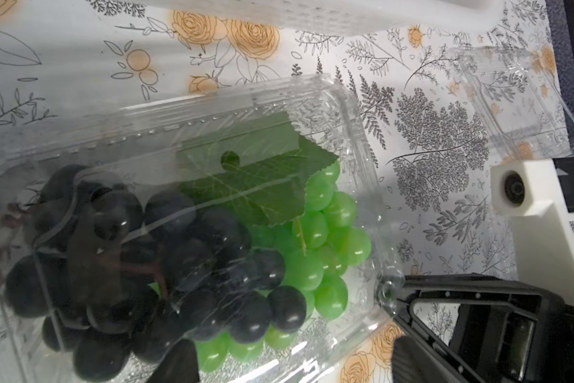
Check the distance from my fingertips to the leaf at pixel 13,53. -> 17.9 centimeters
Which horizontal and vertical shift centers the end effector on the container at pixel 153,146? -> 7.7 centimeters left, then 0.5 centimeters up
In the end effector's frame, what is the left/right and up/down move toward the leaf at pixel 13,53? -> 13.3 centimeters left, then 5.4 centimeters up
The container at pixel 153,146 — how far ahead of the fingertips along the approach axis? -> 11.4 centimeters
